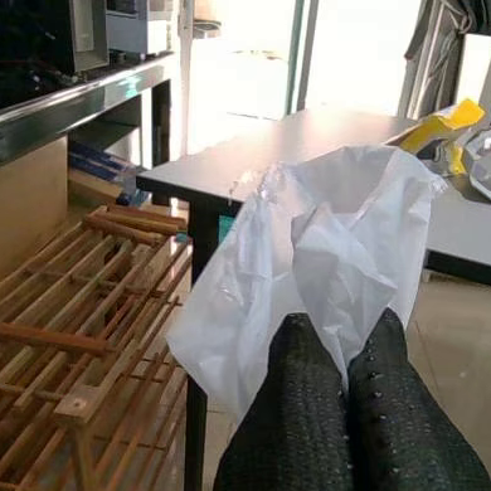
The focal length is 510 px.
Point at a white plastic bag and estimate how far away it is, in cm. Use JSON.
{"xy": [326, 244], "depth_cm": 8.9}
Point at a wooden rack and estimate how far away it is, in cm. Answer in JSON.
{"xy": [61, 370], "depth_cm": 64.2}
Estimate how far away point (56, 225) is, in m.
0.969
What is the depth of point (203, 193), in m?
0.513
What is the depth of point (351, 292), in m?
0.082
